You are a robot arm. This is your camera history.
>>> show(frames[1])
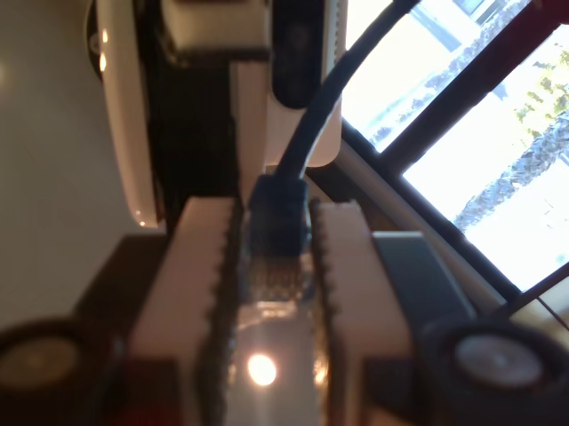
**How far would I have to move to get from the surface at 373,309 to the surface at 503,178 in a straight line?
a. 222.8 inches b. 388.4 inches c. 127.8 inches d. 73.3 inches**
c

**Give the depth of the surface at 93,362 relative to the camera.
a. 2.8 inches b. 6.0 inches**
a

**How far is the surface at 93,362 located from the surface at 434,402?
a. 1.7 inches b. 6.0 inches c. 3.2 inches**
a

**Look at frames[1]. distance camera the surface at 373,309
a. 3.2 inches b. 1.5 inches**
a

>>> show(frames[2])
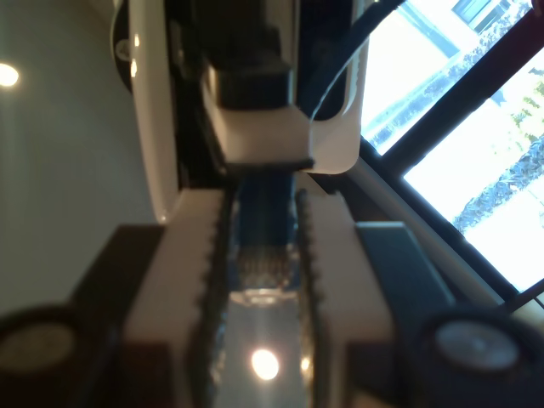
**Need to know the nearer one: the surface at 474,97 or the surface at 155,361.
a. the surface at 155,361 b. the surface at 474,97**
a

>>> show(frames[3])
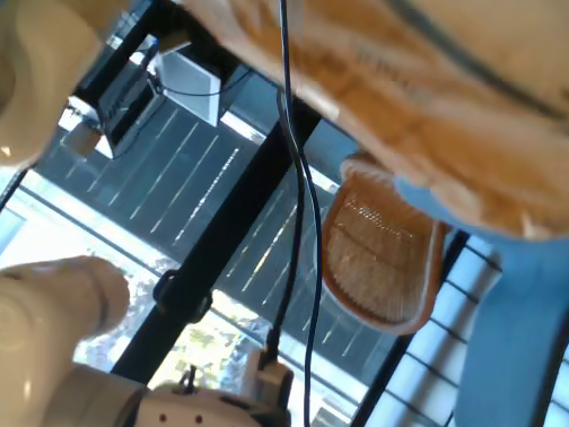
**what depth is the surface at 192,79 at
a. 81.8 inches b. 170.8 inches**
a

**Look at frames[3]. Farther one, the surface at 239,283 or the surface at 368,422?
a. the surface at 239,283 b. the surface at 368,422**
a

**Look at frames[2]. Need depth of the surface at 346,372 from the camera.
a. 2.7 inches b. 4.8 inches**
a

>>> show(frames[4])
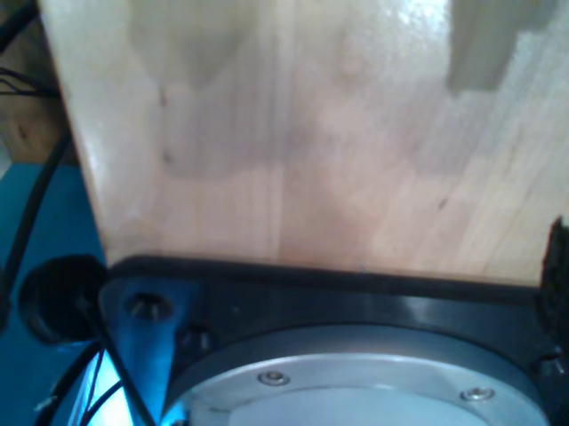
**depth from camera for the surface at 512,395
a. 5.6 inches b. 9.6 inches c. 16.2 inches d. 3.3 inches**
a

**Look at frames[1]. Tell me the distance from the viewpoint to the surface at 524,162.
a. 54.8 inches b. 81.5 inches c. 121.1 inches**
c

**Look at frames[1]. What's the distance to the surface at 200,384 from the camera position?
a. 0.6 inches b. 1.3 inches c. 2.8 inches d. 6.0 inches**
c

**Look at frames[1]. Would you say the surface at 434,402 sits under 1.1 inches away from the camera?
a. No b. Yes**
a

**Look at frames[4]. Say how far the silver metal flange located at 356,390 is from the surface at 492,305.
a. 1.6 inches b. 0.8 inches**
a

